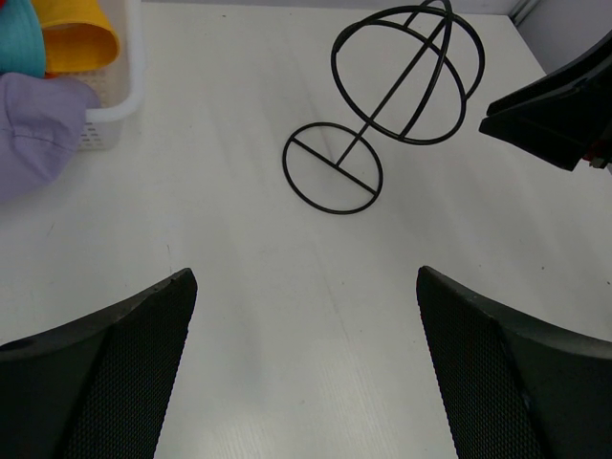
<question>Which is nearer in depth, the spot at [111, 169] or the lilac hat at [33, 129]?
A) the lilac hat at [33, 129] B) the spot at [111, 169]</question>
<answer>A</answer>
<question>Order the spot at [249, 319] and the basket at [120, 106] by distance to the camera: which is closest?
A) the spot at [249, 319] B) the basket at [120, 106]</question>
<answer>B</answer>
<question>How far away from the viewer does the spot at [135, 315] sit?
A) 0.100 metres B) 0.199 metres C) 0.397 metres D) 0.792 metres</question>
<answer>A</answer>
